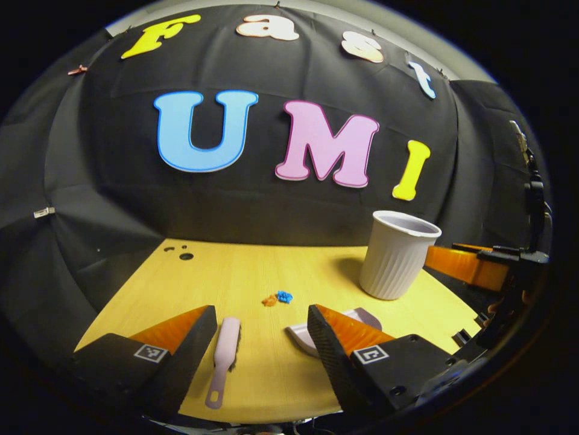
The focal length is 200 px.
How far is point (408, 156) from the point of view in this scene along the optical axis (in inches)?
25.97

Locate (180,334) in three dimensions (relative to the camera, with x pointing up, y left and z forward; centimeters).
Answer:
(-8.2, 6.3, 8.4)

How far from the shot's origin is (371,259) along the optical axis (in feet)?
1.702

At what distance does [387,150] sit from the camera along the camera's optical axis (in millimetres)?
640

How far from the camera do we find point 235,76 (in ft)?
1.464

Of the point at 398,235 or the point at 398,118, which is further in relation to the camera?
the point at 398,118

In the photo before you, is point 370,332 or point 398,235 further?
point 398,235

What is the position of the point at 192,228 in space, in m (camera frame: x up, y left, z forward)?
(-0.048, 0.371, 0.670)

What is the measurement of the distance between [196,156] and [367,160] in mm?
595

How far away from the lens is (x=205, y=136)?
0.521 meters

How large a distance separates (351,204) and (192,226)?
61.5cm

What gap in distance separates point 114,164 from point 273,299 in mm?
769

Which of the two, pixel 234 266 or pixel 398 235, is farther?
pixel 234 266

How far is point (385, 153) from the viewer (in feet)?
2.107

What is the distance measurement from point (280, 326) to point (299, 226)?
0.436 m

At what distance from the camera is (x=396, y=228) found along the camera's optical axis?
411 mm

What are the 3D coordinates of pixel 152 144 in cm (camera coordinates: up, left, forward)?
(28.8, 44.7, 48.7)

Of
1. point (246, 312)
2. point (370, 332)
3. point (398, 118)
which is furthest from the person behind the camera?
point (398, 118)

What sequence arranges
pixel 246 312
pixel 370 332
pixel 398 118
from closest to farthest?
1. pixel 370 332
2. pixel 246 312
3. pixel 398 118

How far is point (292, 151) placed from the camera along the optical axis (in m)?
0.600

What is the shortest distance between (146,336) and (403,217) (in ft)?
2.291

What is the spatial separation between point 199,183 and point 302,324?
0.575 meters

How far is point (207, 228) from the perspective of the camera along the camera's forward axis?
68.0cm
